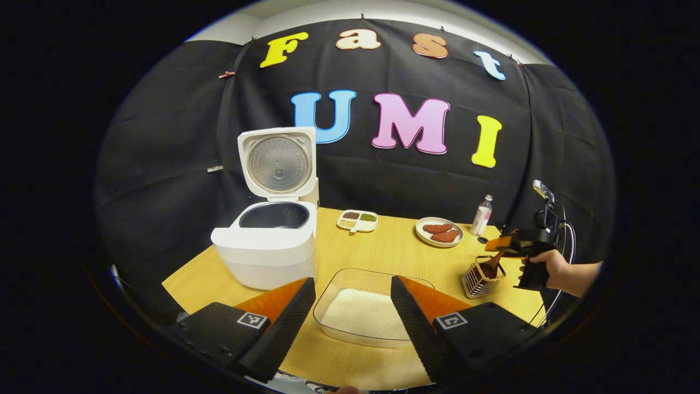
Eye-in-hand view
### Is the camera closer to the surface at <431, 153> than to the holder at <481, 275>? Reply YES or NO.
NO

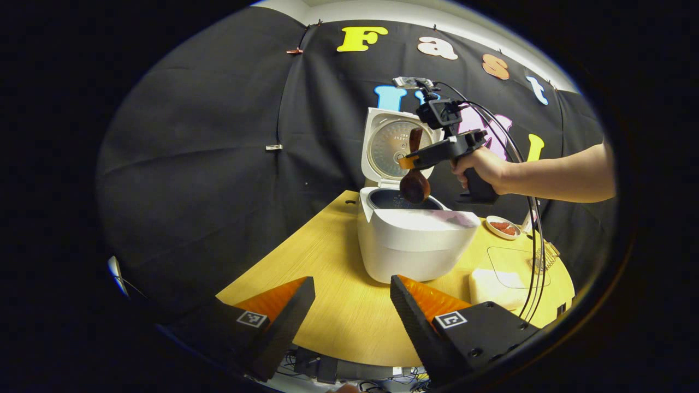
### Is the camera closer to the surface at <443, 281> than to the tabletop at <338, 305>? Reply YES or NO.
NO

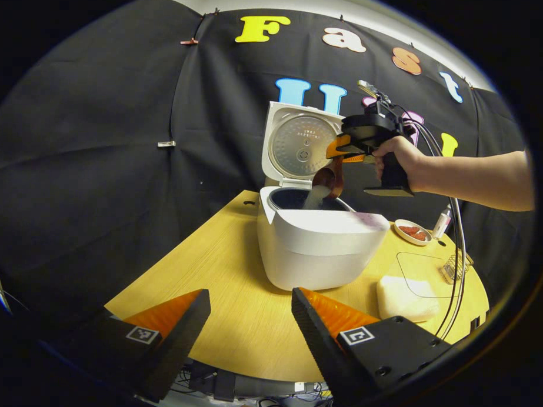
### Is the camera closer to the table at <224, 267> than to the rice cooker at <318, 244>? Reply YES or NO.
NO

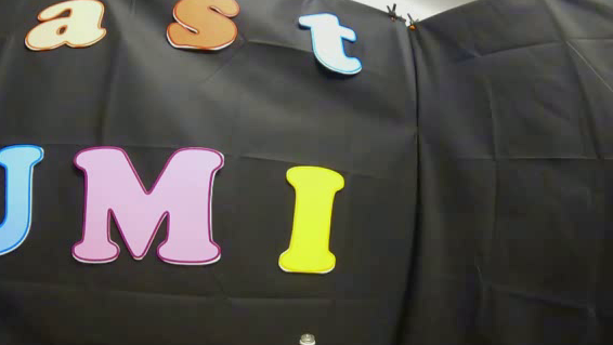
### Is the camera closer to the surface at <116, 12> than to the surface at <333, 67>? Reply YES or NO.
YES

